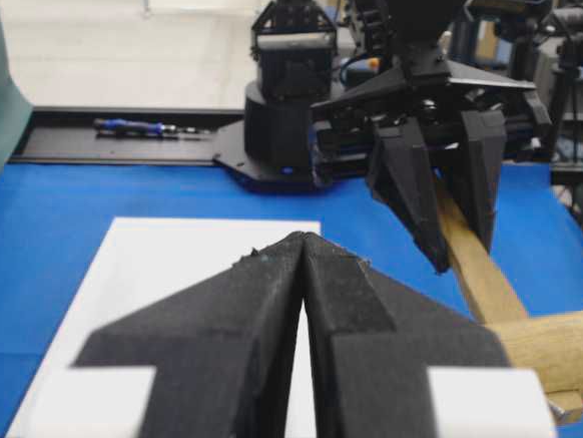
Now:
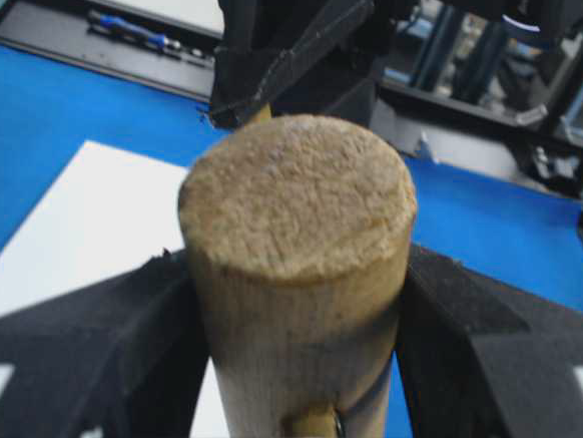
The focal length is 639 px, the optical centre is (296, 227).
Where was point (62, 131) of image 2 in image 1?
[94, 216]
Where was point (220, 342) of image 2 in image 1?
moved
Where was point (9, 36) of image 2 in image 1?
[33, 155]
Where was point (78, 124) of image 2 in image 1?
[105, 207]
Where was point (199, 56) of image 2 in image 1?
[193, 132]
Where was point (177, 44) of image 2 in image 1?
[173, 127]
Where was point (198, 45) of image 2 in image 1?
[191, 124]
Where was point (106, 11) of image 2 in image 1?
[108, 116]
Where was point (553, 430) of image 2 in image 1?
on the gripper
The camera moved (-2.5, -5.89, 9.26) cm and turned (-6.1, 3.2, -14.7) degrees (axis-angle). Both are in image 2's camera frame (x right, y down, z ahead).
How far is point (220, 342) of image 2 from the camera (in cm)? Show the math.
Same point in image 1: it moved, so can't triangulate
Estimated depth ~ 12.1 cm
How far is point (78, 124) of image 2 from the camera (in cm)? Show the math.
Same point in image 1: (105, 207)
Lens distortion: small
Corrected for the turn = (105, 207) rotated by (6.1, -3.2, 14.7) degrees = (84, 84)
Disparity in y = 84 - 124 = -40 px
Pixels from centre = 84 - 227 = -143 px
Depth = (focal length * move down - pixels from centre * move ahead) / disparity = (639 * (-5.89) - (-143) * 9.26) / (-40) = (-3763.71 - (-1324.18)) / (-40) = -2439.53 / (-40) = 61.0 cm
